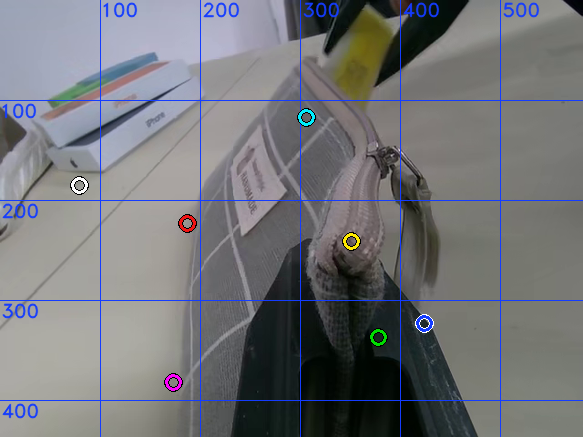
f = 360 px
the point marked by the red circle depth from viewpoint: 24.0 centimeters
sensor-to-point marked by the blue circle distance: 6.5 centimeters
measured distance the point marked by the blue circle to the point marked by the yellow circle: 2.1 centimeters
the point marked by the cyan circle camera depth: 15.0 centimeters
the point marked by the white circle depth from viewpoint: 35.7 centimeters
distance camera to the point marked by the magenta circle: 14.5 centimeters
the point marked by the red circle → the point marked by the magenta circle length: 11.6 centimeters
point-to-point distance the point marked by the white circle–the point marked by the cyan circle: 30.0 centimeters
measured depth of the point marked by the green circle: 6.0 centimeters
